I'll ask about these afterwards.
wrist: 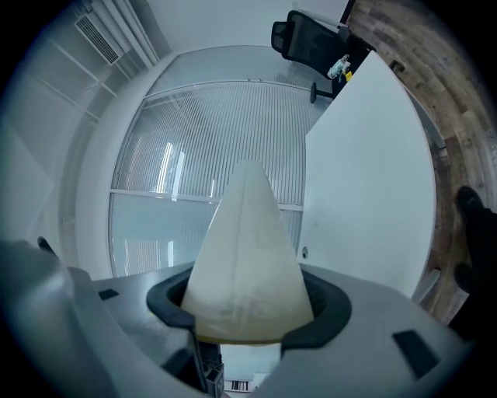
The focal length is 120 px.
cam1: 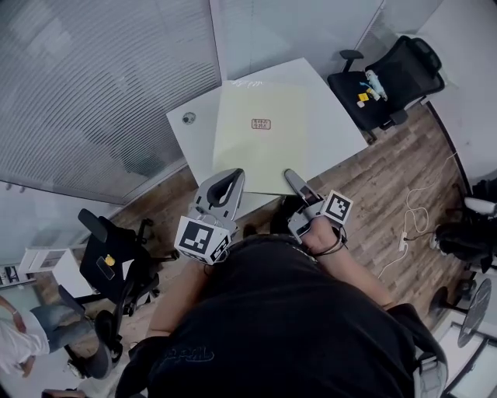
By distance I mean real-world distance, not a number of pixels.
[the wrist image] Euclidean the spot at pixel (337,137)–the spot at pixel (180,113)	109.7 cm
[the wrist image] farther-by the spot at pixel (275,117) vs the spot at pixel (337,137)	36.3 cm
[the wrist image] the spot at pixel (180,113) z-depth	75.0 cm
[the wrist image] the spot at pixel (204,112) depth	74.4 cm
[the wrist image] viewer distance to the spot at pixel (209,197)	69.0 cm
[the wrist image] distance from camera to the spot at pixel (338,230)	35.0 cm
